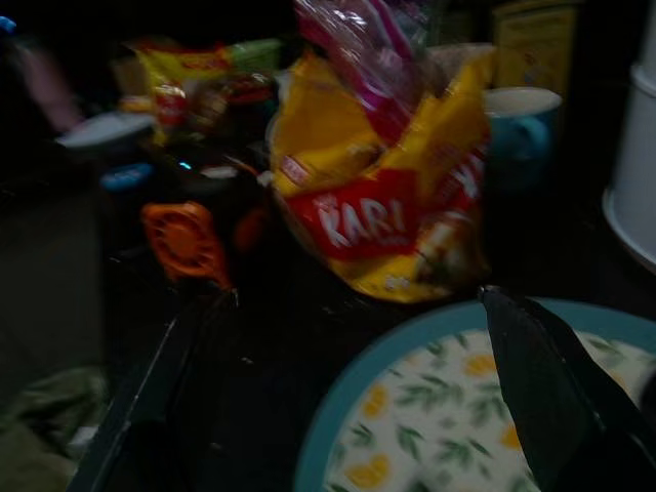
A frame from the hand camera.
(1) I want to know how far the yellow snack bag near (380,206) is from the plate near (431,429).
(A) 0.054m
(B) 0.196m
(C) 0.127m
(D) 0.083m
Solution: C
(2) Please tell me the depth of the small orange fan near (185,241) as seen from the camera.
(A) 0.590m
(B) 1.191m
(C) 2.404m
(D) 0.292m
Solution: D
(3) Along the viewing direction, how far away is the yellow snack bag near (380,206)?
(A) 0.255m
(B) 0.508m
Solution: A
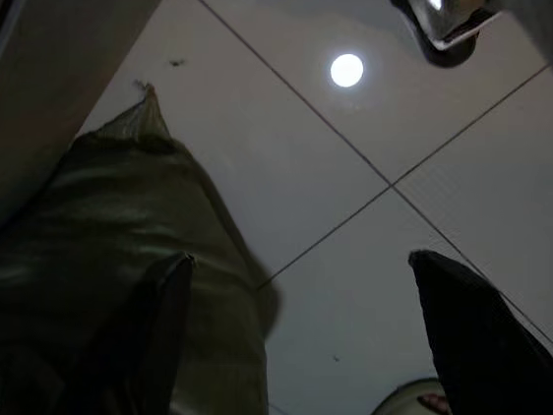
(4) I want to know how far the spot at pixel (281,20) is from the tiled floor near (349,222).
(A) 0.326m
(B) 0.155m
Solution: A
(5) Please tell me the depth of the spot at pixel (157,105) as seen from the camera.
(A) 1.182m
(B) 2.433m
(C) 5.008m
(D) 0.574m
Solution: D
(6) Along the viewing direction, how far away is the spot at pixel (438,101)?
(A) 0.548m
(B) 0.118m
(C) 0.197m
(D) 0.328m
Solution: A
